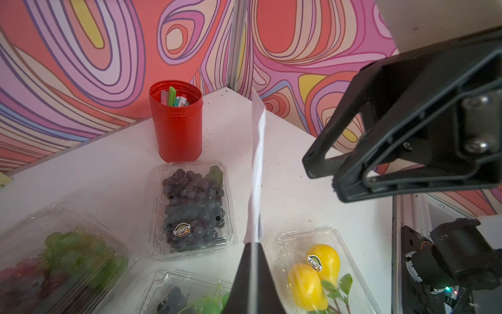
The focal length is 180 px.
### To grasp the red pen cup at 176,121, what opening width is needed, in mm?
About 100 mm.

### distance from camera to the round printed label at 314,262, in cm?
About 28.4 cm.

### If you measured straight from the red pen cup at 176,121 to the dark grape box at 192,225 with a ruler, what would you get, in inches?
About 7.8 in.

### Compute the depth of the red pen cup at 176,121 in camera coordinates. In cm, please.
About 36.3 cm.

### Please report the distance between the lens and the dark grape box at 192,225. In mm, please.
About 277 mm.

